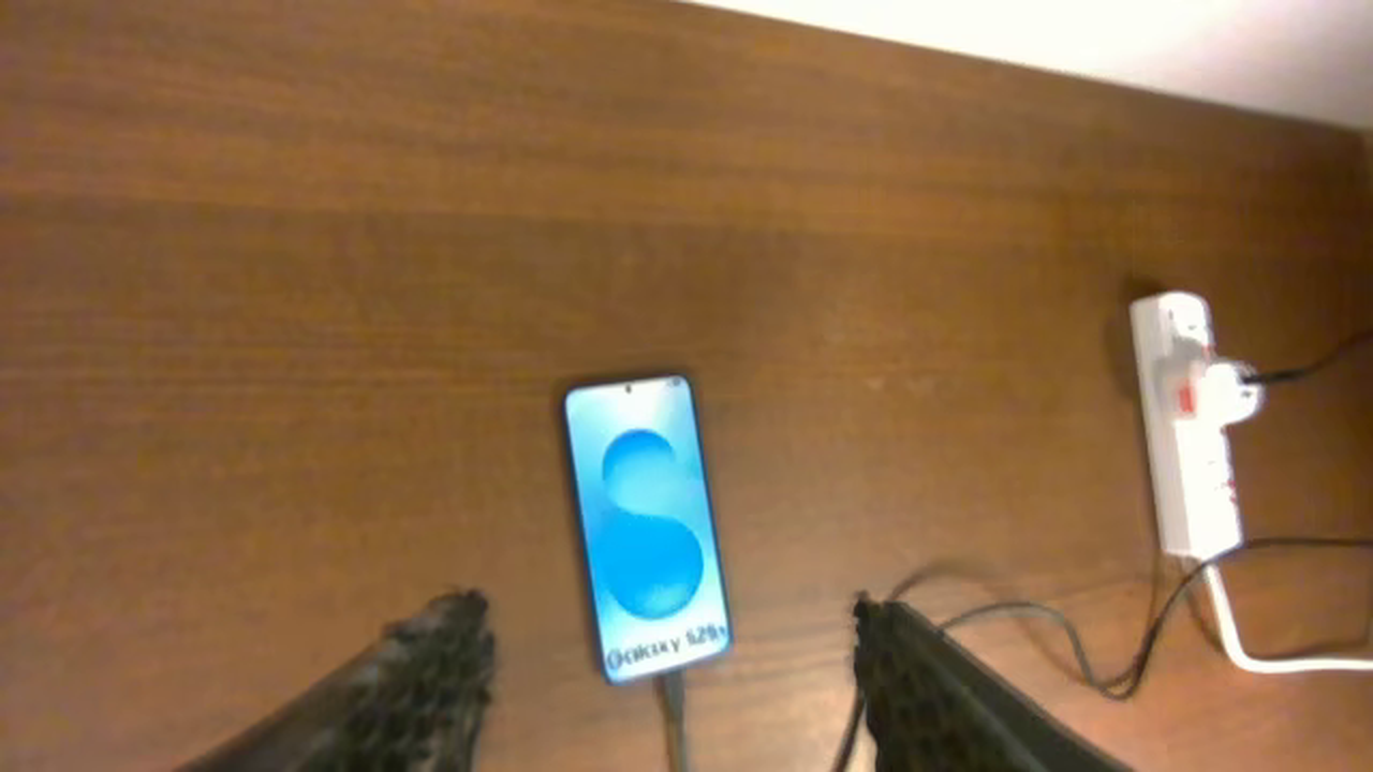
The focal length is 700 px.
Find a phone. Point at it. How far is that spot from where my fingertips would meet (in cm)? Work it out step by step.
Where the fingertips would meet: pixel (680, 633), depth ≈ 9.5 cm
Phone: pixel (659, 607), depth ≈ 37.7 cm
Forward = object depth - fingertip depth = 37.7 - 9.5 = 28.2 cm
Right of the fingertips ≈ -1.4 cm
Down from the fingertips ≈ 8.6 cm
Straight-line distance = sqrt(forward^2 + right^2 + down^2) = sqrt(28.2^2 + (-1.4)^2 + 8.6^2) = 29.5 cm
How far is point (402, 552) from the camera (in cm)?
34.1
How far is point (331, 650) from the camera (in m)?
0.32
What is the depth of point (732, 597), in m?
0.40
